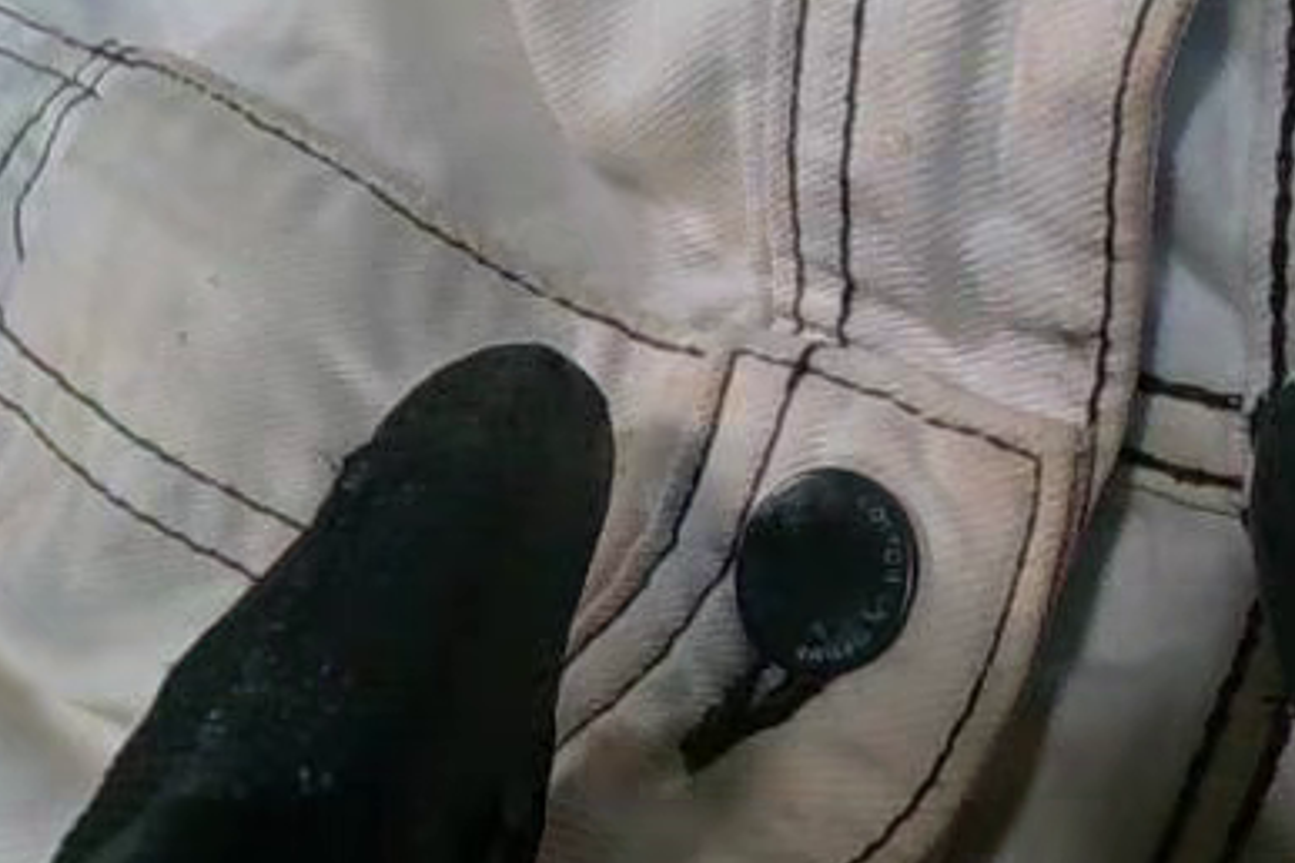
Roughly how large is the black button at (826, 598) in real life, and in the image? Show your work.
Physical span ≈ 1.7 cm
Opposite edges: (826, 469), (826, 677)
Span in pixels = 677 - 469 = 208 px
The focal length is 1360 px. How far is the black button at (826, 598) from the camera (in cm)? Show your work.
Distance = focal length * physical span / span in pixels = 1360 * 1.7 / 208 = 11.1 cm
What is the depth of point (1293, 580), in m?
0.090
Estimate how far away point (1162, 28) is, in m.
0.102
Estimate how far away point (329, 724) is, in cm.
6.2
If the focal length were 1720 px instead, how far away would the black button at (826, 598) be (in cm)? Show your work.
Distance = focal length * physical span / span in pixels = 1720 * 1.7 / 208 = 14.1 cm
